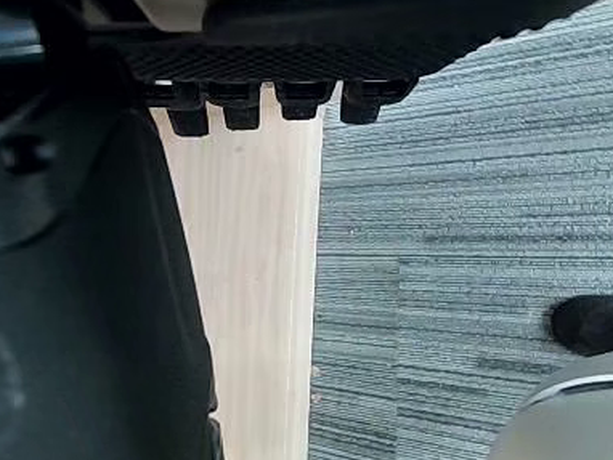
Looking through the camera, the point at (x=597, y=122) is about 54 centimeters away.
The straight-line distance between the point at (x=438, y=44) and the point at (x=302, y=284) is 59 centimeters.
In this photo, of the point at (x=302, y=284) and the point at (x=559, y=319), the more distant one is the point at (x=302, y=284).
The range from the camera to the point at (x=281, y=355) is 63 centimeters.
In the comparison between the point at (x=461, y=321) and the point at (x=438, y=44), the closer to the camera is the point at (x=438, y=44).
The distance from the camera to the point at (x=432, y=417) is 59 centimeters.
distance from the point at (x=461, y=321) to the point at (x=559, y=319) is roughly 10 centimeters
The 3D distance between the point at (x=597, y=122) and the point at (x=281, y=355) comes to 45 centimeters.
